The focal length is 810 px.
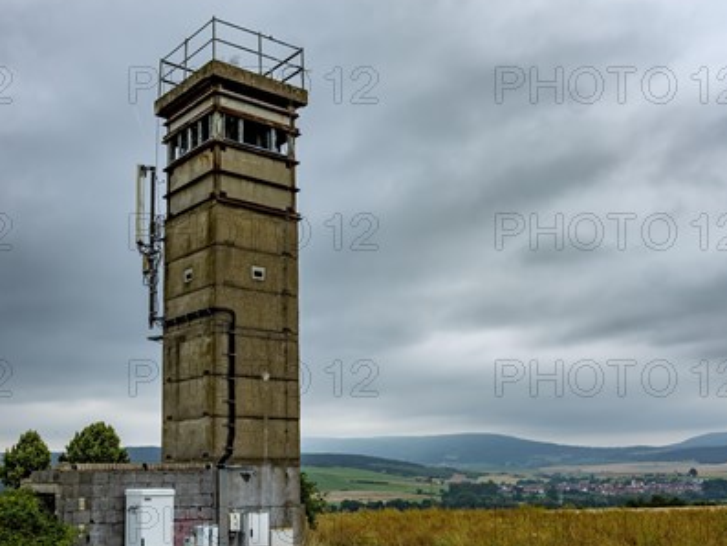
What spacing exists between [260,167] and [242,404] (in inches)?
255

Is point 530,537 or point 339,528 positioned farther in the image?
point 339,528

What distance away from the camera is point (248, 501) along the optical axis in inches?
767

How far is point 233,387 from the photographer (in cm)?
2023

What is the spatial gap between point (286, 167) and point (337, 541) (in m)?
11.2

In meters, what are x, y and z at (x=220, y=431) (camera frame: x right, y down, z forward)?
(-3.56, 3.94, 19.78)

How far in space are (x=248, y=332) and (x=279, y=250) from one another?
2.58 meters

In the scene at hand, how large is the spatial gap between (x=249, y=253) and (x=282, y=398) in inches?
155

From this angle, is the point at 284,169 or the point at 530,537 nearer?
the point at 530,537

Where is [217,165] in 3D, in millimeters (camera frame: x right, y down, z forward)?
(-3836, -2790, 21147)

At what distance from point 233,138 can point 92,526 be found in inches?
430

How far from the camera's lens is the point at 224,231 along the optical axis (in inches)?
822

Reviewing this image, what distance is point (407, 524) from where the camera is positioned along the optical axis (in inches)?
951

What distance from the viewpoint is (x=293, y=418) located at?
70.2 ft

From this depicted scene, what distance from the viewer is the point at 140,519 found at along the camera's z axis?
54.4 feet

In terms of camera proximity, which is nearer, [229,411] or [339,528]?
[229,411]

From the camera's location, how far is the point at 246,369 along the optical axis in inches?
809

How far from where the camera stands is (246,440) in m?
20.2

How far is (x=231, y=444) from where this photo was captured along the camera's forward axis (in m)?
19.8

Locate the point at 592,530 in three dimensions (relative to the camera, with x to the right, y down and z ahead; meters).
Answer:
(5.52, 6.23, 19.66)

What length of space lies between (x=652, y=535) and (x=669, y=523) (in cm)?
304
